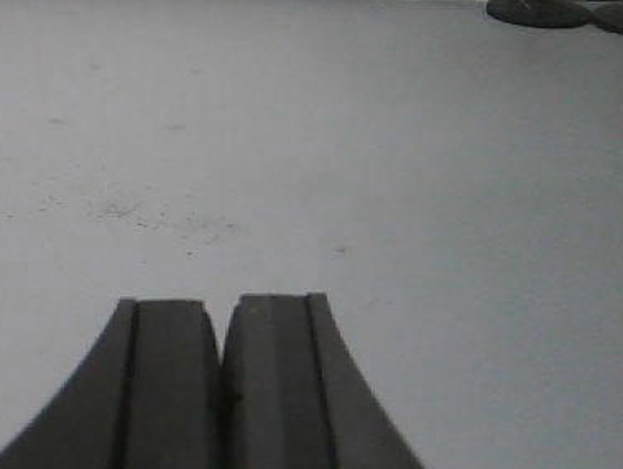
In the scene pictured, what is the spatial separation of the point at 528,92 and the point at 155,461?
2714 millimetres

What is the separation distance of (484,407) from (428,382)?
10.0 centimetres

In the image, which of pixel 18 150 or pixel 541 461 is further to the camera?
pixel 18 150

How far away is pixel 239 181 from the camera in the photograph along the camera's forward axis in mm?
2081

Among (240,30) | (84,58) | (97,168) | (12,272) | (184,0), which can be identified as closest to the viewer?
(12,272)

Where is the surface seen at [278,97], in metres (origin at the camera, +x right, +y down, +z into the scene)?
(-0.103, -0.435, 2.553)

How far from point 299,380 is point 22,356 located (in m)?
1.468

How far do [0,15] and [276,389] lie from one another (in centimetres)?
336.4

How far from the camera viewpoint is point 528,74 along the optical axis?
9.205 ft

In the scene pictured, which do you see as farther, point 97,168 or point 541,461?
point 97,168

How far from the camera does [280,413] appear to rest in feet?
0.389

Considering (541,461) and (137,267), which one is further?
(137,267)

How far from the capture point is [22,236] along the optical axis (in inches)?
71.31

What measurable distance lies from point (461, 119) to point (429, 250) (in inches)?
29.63

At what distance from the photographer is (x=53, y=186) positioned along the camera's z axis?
2001mm

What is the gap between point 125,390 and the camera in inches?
4.58

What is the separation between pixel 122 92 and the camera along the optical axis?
252.0 centimetres

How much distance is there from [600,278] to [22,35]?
7.226 feet

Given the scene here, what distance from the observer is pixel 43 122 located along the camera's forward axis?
7.597 ft

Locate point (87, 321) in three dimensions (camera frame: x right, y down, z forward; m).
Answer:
(-0.436, 0.171, 1.572)

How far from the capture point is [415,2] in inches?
136.90

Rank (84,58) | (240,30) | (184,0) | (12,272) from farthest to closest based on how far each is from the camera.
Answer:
(184,0)
(240,30)
(84,58)
(12,272)

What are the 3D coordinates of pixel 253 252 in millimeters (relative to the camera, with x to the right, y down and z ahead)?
(-129, 40, 1815)
